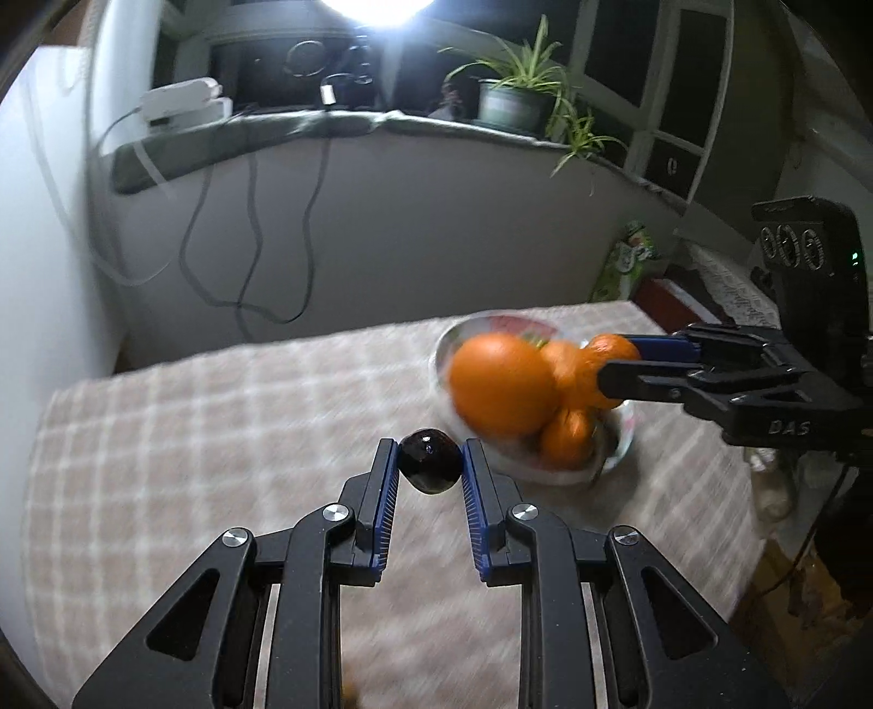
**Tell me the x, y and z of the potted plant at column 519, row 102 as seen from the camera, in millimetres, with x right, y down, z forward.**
(178, -518, 504)

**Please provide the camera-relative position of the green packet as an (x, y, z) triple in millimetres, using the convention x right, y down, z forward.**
(553, -249, 846)

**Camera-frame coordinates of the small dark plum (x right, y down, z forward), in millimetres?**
(0, 33, 112)

